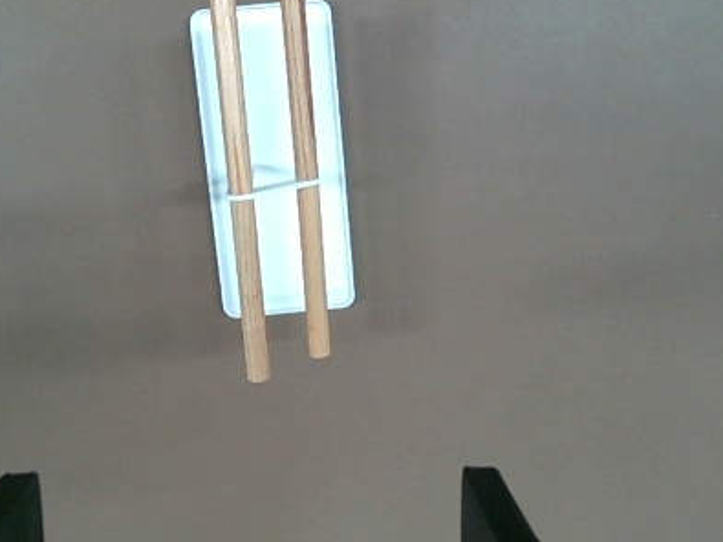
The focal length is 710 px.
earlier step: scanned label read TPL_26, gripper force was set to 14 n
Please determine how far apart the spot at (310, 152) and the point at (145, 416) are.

about 11.1 in

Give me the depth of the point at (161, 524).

about 24.3 in

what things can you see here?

there's a white rectangular tray-like object, two wooden sticks with a thin white band across them, and two dark gripper fingers on a plain brownish-grey surface.

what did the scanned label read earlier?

it read TPL_26

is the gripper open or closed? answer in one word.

open

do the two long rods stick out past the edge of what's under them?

yes, their ends stick out past its edge.

